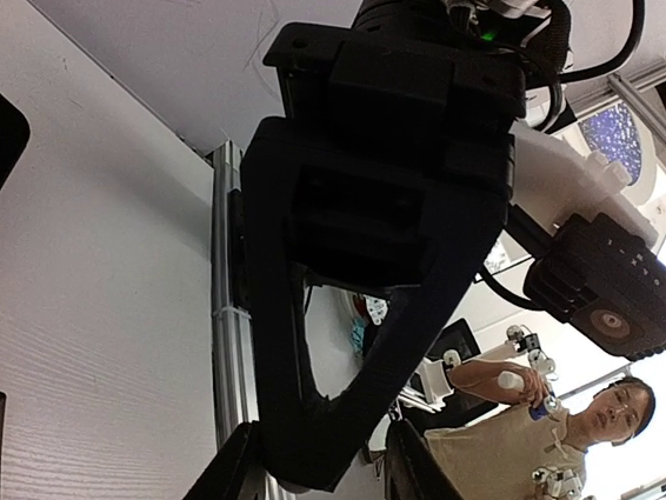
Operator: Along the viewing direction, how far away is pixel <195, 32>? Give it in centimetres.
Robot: about 45.6 cm
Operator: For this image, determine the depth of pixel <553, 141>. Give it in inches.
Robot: about 4.2 in
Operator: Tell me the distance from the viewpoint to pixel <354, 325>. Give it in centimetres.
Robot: about 83.7 cm
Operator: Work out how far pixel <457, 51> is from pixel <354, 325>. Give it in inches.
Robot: about 30.7 in
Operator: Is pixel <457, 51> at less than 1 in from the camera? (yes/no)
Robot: no
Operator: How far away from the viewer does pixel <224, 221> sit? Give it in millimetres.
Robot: about 553 mm
